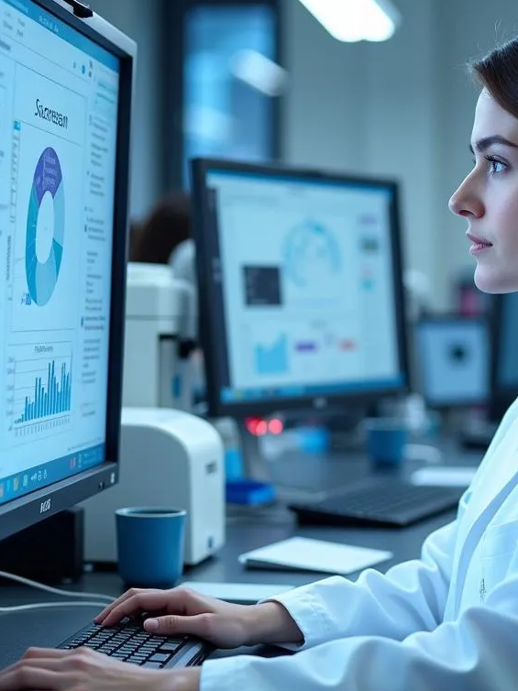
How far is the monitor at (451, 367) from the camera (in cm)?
360.9
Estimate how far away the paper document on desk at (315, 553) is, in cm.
152.3
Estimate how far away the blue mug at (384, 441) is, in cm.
249.8
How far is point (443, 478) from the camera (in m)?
2.309
